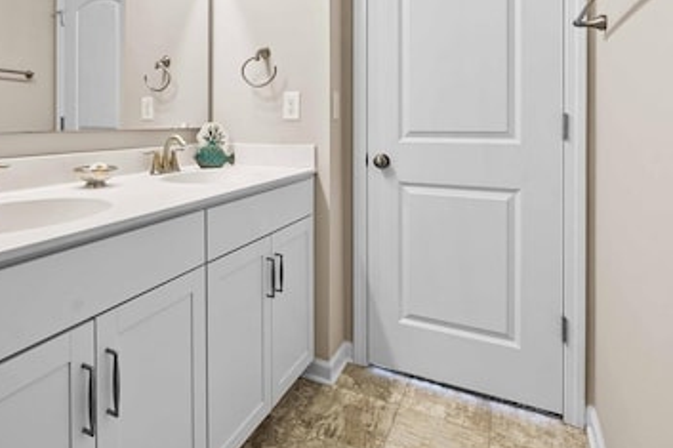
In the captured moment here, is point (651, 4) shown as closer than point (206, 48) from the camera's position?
Yes

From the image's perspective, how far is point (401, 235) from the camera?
208 cm

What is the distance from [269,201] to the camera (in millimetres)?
1595

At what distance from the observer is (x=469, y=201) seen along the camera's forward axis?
77.3 inches

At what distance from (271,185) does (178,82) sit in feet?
2.39

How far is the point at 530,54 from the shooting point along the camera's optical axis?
1.80m

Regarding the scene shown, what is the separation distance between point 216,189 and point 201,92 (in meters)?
0.92

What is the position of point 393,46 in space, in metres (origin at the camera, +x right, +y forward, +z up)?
(0.21, 1.96, 0.71)

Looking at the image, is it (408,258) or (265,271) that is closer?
(265,271)

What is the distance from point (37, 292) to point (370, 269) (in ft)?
5.02

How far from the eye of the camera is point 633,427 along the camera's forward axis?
4.25ft

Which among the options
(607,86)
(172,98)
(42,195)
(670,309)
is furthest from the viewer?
(172,98)

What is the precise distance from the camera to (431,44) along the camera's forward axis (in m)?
1.91

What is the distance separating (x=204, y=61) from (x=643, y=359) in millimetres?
1793

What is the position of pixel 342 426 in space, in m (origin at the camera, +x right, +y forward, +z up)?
(0.00, 1.79, -0.68)

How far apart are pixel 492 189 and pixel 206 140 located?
113 cm

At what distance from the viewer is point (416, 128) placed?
78.0 inches

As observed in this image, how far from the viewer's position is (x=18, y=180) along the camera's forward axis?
1267mm

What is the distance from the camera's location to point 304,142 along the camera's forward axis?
6.51ft

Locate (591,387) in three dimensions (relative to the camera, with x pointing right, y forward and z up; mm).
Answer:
(827, 1909, -534)

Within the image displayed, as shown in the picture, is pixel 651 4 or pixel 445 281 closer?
pixel 651 4

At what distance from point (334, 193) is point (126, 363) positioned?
120cm

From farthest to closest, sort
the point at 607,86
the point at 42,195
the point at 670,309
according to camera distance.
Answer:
the point at 607,86 > the point at 42,195 > the point at 670,309
